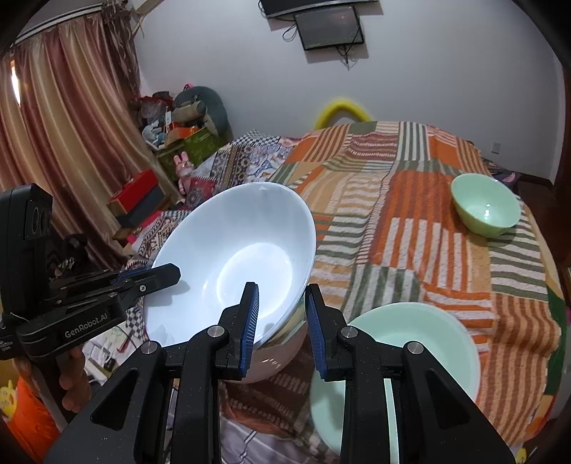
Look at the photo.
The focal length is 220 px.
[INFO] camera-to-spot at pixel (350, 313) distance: 24.6 centimeters
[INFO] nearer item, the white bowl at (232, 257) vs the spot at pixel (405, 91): the white bowl at (232, 257)
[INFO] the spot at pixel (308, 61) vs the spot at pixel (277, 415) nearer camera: the spot at pixel (277, 415)
